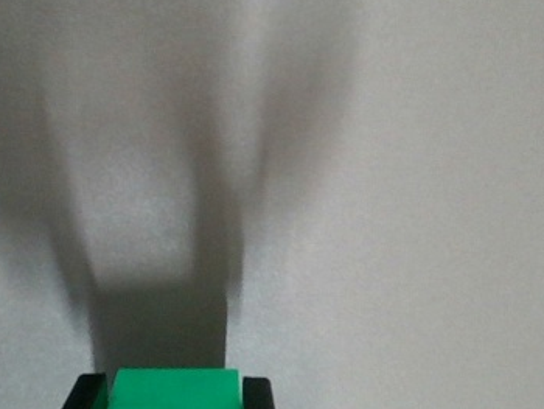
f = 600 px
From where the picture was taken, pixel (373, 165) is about 15.8 centimetres away.
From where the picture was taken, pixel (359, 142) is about 15.5 centimetres away.
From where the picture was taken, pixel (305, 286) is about 17.1 centimetres away.
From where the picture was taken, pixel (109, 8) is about 13.1 centimetres away.
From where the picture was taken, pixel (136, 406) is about 14.1 centimetres away.
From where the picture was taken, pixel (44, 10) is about 12.9 centimetres away.
